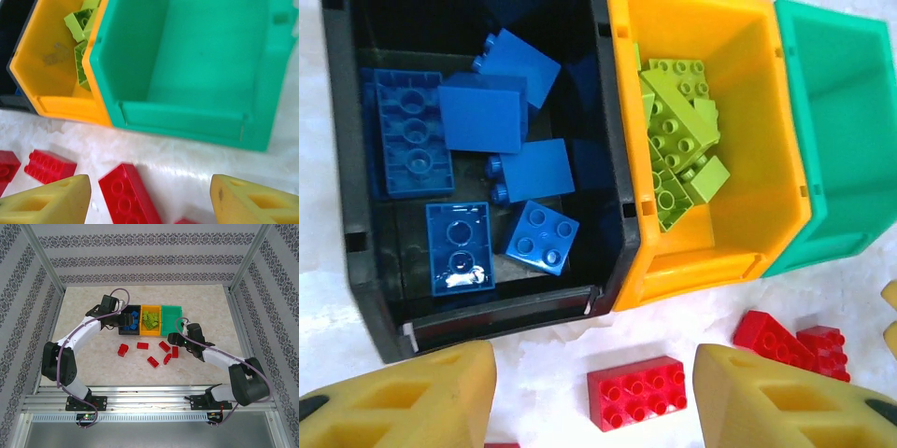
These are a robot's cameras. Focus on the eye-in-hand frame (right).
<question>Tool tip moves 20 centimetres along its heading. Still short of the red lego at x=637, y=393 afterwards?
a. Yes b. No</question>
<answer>b.</answer>
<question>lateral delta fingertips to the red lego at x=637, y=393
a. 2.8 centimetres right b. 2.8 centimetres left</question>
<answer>a.</answer>
